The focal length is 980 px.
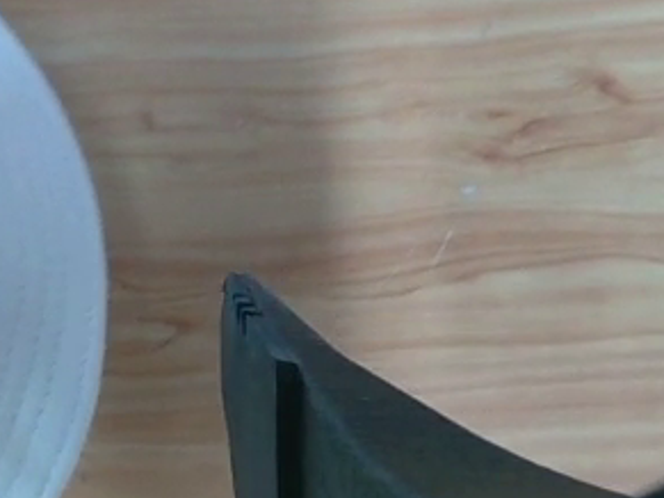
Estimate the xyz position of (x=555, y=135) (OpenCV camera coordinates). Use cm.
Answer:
(7.4, -3.9, 35.9)

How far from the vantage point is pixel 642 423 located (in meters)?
0.34

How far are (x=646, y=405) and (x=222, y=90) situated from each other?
17.7 cm

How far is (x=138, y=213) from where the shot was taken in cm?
36.3

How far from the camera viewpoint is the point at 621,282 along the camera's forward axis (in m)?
0.35

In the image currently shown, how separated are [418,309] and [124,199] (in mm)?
113

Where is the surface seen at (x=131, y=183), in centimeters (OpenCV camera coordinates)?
(-7.6, -2.4, 36.5)

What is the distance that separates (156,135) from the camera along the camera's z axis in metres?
0.37

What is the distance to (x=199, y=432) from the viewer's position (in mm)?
350

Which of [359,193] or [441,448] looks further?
[359,193]

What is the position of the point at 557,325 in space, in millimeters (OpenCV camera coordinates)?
(71, 24, 350)

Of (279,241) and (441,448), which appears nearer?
(441,448)

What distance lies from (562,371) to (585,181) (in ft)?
0.21

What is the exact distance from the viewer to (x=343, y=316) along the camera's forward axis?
1.160ft

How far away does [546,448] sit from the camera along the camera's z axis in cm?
34.4

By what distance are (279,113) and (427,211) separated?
64mm

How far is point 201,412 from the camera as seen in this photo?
351 mm

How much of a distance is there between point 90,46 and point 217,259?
10.0 centimetres

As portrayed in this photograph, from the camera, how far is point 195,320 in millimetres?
356

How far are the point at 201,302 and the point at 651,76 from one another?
172mm
